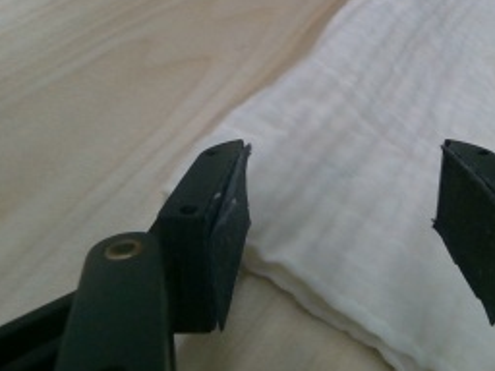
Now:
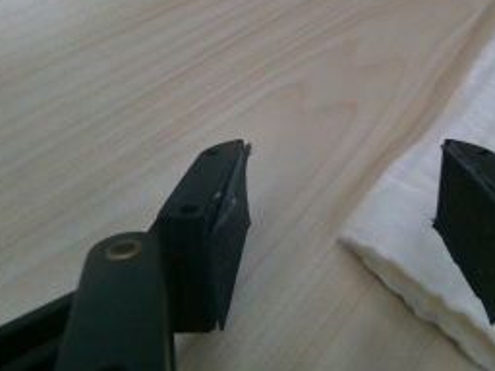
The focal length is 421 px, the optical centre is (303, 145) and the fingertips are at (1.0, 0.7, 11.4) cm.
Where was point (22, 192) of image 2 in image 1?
out of view
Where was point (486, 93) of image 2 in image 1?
[345, 32]
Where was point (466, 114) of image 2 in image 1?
[319, 55]
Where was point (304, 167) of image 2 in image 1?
[139, 126]
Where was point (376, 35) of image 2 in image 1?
out of view
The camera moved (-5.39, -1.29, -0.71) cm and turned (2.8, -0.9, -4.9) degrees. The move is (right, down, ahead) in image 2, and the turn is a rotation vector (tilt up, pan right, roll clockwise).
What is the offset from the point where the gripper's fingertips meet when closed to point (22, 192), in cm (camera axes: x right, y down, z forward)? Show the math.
Same point in image 1: out of view, so can't triangulate
Depth ≈ 12.3 cm
Right of the camera = (x - centre x) * depth / focal length = (22 - 303) * 12.3 / 421 = -8.2 cm
Down from the camera = (y - centre y) * depth / focal length = (192 - 145) * 12.3 / 421 = 1.4 cm
Offset = (right, down, depth) - fingertips = (-8.2, 1.4, 12.3) - (1.0, 0.7, 11.4) = (-9.2, 0.7, 0.9) cm
Would the fingertips close on that exact spot? no
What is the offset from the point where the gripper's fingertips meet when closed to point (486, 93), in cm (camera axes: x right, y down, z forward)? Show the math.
Same point in image 1: (345, 32)
Lens distortion: small
Corrected for the turn = (345, 32) rotated by (-2.8, 0.9, 4.9) degrees = (360, 58)
Disparity in x = 360 - 486 = -126 px
Pixels from centre = 360 - 303 = 57 px
Depth = (focal length * move right - pixels from centre * move ahead) / disparity = (421 * (-5.39) - 57 * (-0.71)) / (-126) = (-2269.19 - (-40.47)) / (-126) = -2228.72 / (-126) = 17.7 cm
Right of the camera = (x - centre x) * depth / focal length = (486 - 303) * 17.7 / 421 = 7.7 cm
Down from the camera = (y - centre y) * depth / focal length = (93 - 145) * 17.7 / 421 = -2.2 cm
Offset = (right, down, depth) - fingertips = (7.7, -2.2, 17.7) - (1.0, 0.7, 11.4) = (6.7, -2.9, 6.3) cm
Would the fingertips close on that exact spot? no
